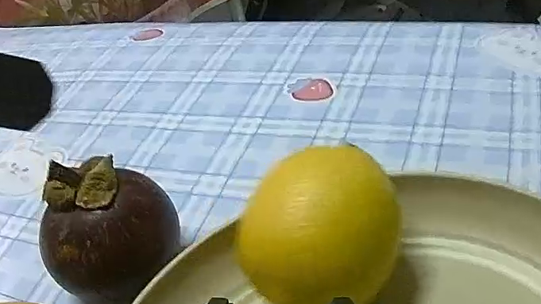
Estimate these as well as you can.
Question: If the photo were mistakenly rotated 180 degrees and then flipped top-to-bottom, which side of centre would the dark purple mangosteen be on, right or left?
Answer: right

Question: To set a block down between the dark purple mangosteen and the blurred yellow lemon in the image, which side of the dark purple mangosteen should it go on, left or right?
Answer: right

